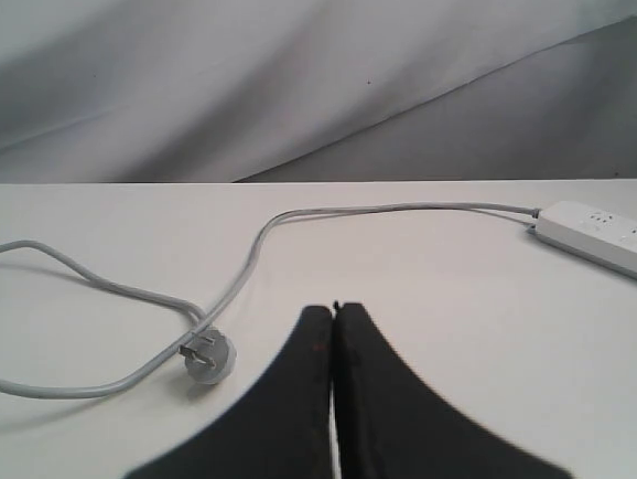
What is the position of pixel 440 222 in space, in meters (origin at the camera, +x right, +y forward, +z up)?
(0.141, 0.624, 0.020)

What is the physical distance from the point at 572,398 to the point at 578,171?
0.903 m

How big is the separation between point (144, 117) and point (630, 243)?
0.779 metres

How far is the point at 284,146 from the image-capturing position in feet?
3.347

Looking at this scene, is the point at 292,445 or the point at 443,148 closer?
the point at 292,445

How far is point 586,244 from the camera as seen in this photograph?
0.549 meters

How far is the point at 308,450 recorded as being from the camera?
63 millimetres

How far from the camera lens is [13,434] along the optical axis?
14.03 inches

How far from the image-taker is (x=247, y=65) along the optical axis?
940 millimetres

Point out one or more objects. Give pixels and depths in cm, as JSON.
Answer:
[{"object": "plug", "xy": [206, 357], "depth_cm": 37.6}, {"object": "power strip", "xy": [616, 240], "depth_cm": 53.3}]

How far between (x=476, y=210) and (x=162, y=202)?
382 mm

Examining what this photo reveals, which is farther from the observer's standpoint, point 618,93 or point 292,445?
point 618,93

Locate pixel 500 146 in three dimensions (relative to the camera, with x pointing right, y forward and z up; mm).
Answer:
(374, 1103, 191)

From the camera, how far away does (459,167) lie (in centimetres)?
110.7

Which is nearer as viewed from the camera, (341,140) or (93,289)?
(93,289)

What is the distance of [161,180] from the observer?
101.6 cm

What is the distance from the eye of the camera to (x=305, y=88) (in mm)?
975

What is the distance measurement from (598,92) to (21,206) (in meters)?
1.040
